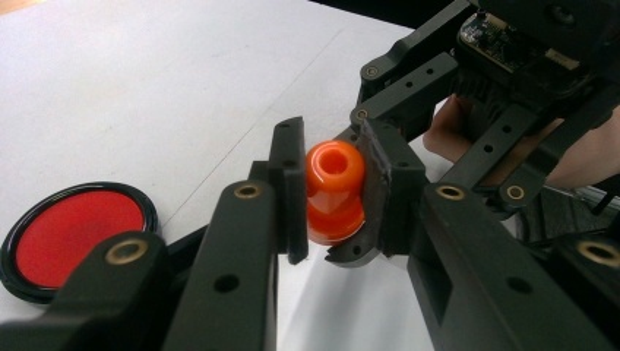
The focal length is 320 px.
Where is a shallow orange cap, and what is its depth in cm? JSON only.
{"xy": [334, 161], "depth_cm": 10.6}
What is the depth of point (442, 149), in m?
0.172
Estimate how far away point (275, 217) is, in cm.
7.4
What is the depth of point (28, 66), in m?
0.262
